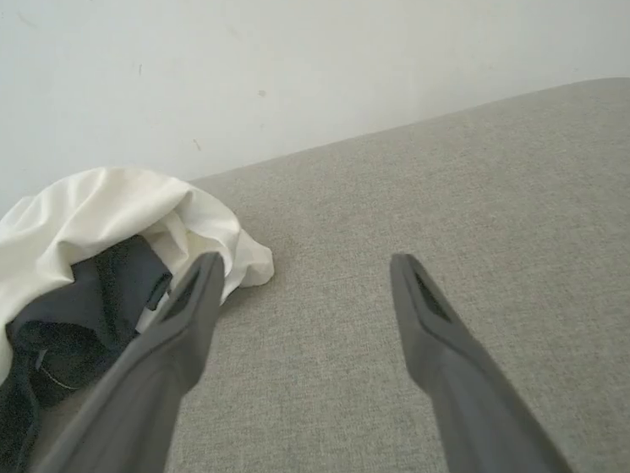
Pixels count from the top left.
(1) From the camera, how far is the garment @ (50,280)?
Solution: 9.2 in
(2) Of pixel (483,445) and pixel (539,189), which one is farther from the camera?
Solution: pixel (539,189)
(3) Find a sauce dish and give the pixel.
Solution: no sauce dish in this image
